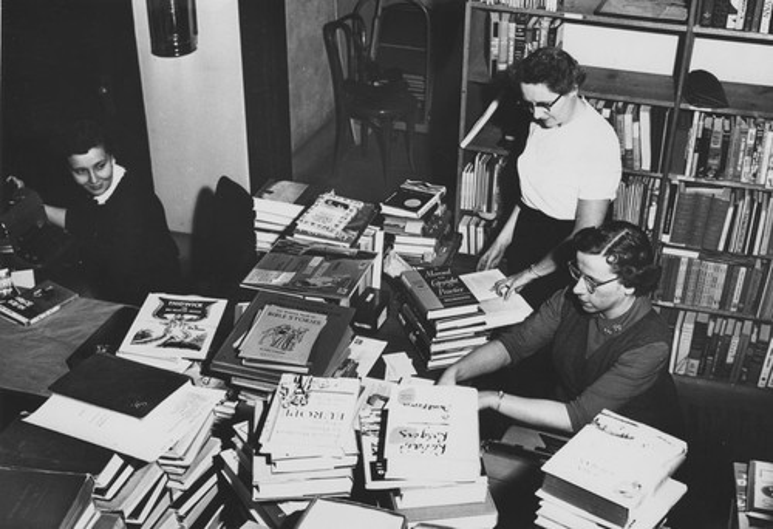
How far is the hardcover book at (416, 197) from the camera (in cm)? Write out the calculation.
Endpoints: (381, 212), (445, 187)
Actual span ~ 30.5 cm
Span in pixels = sqrt((445 - 381)**2 + (212 - 187)**2) = 69 px
Focal length ~ 800 px
Distance from the camera = focal length * actual span / span in pixels = 800 * 30.5 / 69 = 353.6 cm
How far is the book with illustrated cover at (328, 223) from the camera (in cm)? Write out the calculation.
Endpoints: (295, 219), (372, 219)
Actual span ~ 30.9 cm
Span in pixels = 372 - 295 = 77 px
Distance from the camera = focal length * actual span / span in pixels = 800 * 30.9 / 77 = 321.0 cm
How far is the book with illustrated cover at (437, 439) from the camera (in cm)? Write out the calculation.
Endpoints: (383, 434), (479, 434)
Actual span ~ 24.9 cm
Span in pixels = 479 - 383 = 96 px
Distance from the camera = focal length * actual span / span in pixels = 800 * 24.9 / 96 = 207.5 cm
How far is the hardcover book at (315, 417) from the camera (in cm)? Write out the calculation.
Endpoints: (265, 418), (354, 418)
Actual span ~ 24.1 cm
Span in pixels = 354 - 265 = 89 px
Distance from the camera = focal length * actual span / span in pixels = 800 * 24.1 / 89 = 216.6 cm
